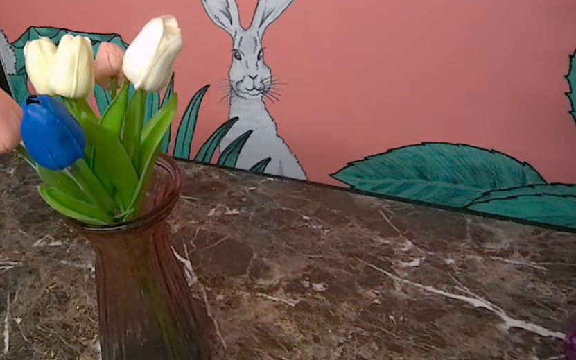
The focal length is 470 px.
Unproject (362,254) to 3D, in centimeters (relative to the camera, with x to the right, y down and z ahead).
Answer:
(7.7, 7.9, 60.3)

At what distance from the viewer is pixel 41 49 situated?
28.7cm

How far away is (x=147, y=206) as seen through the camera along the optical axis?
12.88 inches

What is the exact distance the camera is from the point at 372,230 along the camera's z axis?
2.082 feet

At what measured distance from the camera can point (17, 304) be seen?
51.3 centimetres

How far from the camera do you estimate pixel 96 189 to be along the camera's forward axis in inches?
11.61

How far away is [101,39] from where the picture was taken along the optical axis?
71.6 centimetres

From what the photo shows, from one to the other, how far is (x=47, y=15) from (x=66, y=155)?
0.612 metres

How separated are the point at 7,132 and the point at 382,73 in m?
0.493

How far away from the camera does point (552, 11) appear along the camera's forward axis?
0.564 metres

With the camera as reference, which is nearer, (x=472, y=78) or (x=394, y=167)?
(x=472, y=78)

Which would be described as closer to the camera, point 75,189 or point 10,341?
point 75,189

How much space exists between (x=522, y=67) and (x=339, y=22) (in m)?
0.196

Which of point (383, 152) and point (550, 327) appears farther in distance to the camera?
point (383, 152)

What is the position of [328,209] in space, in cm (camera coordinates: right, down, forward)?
(4.4, 3.4, 66.5)

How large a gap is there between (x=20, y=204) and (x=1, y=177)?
0.102 metres

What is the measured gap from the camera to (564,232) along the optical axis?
0.642 m
